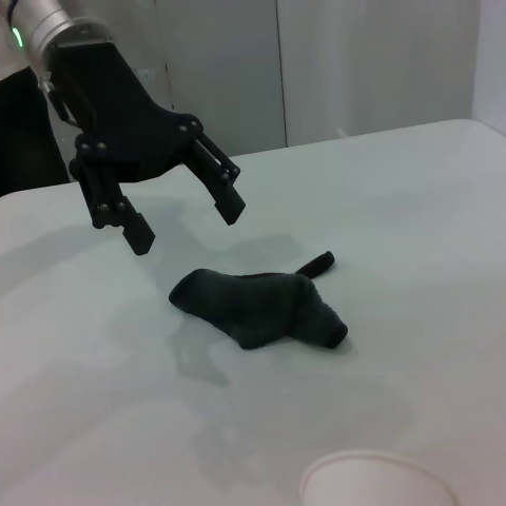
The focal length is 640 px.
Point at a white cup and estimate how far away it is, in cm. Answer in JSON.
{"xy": [347, 479], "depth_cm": 35.2}
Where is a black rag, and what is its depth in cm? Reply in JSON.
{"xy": [269, 306], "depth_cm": 45.1}
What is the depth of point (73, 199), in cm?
69.3
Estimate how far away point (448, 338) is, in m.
0.45
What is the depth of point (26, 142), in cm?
130.6
